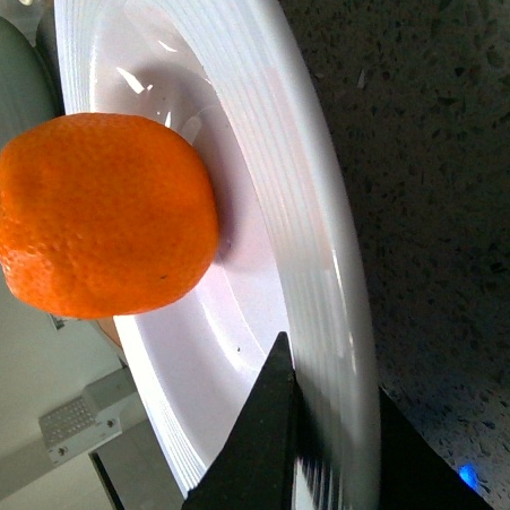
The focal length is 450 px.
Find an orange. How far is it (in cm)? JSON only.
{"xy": [103, 215], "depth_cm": 12.4}
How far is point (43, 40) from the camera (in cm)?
35.3
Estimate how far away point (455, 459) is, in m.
0.126
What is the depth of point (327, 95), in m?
0.111
